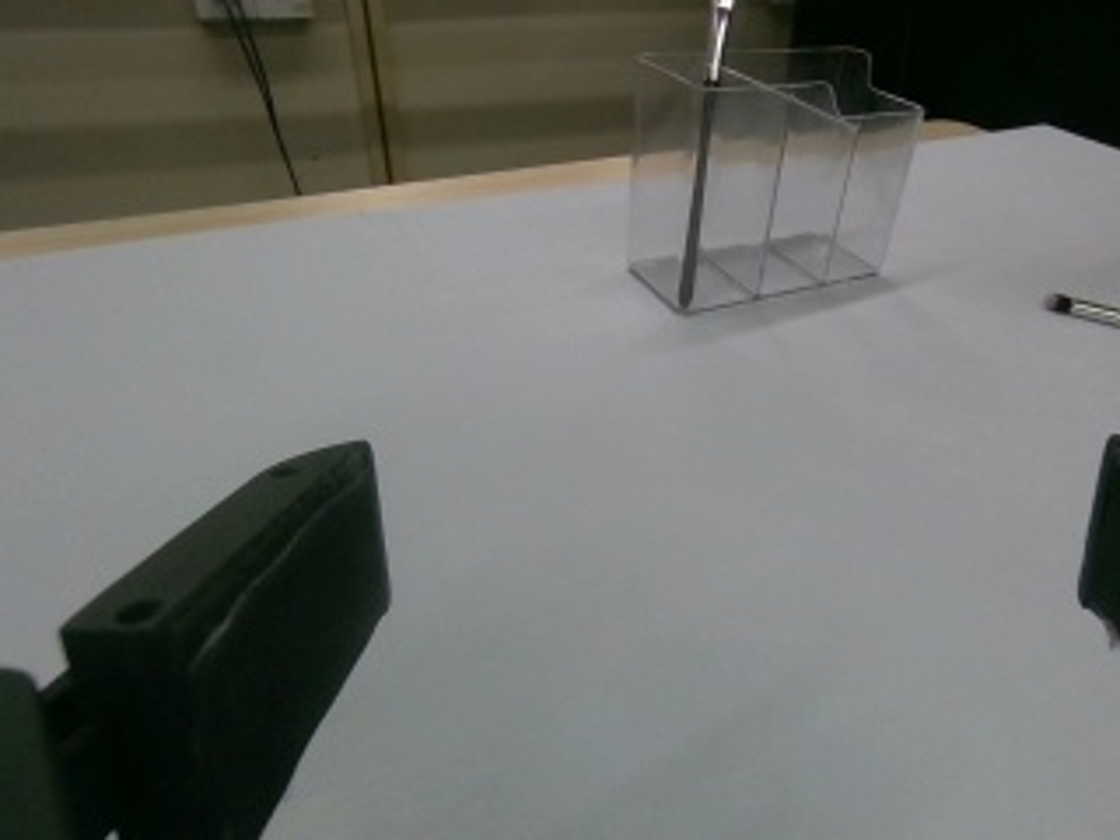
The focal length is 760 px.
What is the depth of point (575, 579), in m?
0.222
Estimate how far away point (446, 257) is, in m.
0.385
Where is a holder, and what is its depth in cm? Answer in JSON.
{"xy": [810, 148], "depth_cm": 33.0}
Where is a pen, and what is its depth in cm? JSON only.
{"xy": [1062, 306], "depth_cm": 38.3}
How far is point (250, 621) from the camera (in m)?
0.064
